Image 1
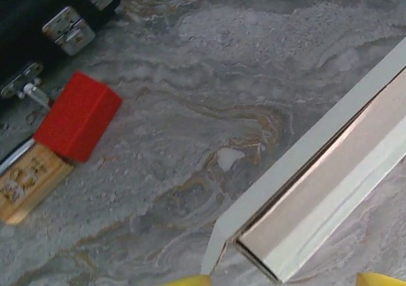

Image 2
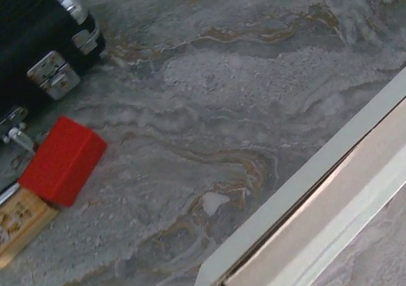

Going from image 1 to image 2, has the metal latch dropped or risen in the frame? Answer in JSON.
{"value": "dropped"}
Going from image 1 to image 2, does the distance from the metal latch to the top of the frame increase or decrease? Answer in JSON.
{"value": "increase"}
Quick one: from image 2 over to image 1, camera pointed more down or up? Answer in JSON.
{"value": "down"}
